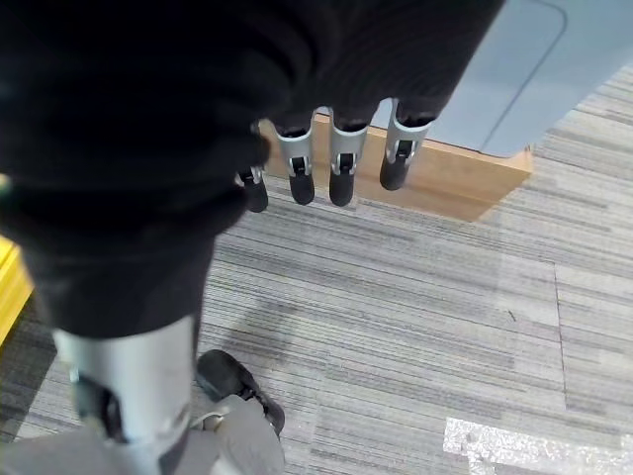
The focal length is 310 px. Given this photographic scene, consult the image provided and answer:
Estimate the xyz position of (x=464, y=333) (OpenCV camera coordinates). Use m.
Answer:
(0.317, 0.152, 0.597)

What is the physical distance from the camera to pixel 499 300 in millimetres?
630

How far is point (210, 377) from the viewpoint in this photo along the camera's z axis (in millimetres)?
465

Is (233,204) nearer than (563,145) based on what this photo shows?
Yes

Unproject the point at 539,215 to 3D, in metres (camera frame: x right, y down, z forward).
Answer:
(0.562, -0.092, 0.725)

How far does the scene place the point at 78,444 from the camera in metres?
0.12

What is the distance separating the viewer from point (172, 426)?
0.07 m

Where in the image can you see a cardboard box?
(445,183)

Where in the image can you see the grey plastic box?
(533, 69)

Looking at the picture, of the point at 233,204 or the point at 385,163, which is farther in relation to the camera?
the point at 385,163

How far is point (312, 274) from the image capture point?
0.62 meters

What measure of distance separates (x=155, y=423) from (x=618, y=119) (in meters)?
1.35

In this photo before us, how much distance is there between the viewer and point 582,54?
0.34 meters

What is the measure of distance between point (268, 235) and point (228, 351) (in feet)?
0.79

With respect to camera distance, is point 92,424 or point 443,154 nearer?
point 92,424

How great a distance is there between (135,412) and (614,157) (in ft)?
3.96

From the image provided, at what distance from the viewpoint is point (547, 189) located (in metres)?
0.76

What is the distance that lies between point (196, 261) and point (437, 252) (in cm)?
67.7

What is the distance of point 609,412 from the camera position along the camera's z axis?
21.92 inches
